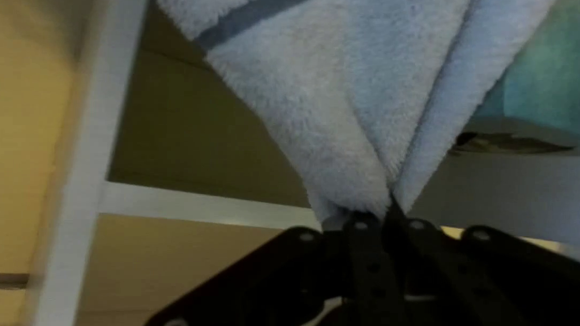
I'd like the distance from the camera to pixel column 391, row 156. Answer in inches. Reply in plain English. 5.8 inches.
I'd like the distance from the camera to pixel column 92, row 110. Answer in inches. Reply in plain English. 6.7 inches.
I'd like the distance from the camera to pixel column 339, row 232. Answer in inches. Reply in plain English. 5.2 inches.
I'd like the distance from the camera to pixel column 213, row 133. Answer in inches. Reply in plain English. 22.2 inches.
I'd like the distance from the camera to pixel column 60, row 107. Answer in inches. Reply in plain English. 19.8 inches.
